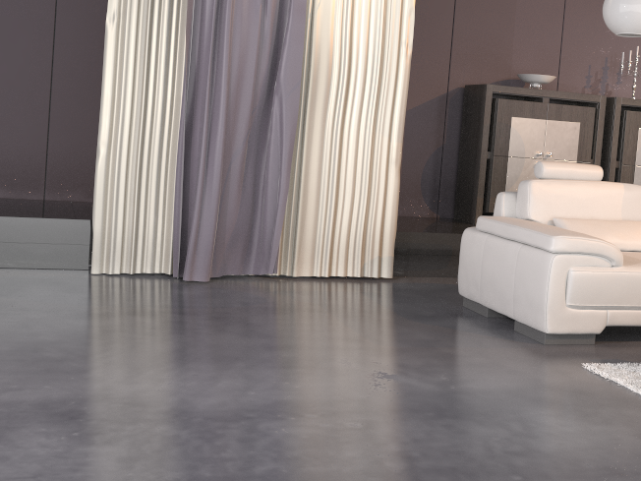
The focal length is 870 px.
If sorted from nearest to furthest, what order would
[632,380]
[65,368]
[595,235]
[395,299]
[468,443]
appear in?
[468,443]
[65,368]
[632,380]
[595,235]
[395,299]

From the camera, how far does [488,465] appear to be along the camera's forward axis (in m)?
2.61

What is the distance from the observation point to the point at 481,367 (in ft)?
12.1

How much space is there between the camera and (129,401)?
293 centimetres

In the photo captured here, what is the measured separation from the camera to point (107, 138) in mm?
4990

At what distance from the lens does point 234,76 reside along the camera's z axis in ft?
16.4

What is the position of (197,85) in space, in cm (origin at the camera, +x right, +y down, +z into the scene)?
(-72, -90, 500)

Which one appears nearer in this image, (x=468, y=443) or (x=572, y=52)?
(x=468, y=443)

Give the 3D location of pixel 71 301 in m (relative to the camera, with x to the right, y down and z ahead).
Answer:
(-1.23, 0.30, 4.35)

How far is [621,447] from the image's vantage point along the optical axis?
286 cm

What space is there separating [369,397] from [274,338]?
0.84 m

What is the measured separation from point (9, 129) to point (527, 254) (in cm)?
362

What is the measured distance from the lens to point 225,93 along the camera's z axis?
16.3ft

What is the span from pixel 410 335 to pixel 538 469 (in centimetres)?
159

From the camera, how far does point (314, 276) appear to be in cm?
558

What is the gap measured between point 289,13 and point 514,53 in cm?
261

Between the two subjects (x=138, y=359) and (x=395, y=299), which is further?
(x=395, y=299)

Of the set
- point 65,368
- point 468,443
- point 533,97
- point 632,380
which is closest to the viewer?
point 468,443

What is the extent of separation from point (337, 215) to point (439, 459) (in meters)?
3.00

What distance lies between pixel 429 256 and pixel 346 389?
2750 millimetres

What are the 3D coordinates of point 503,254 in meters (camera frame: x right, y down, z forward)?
(0.94, 0.07, 4.50)

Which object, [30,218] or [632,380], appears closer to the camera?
[632,380]

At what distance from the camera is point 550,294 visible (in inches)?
162
